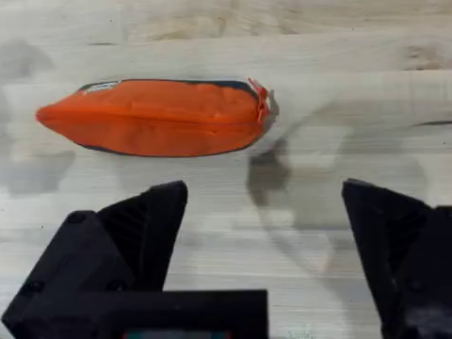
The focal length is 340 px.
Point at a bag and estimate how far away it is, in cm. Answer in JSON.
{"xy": [150, 118], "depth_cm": 32.0}
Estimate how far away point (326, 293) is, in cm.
40.5
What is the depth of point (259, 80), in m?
0.40
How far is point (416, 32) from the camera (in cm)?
37.3
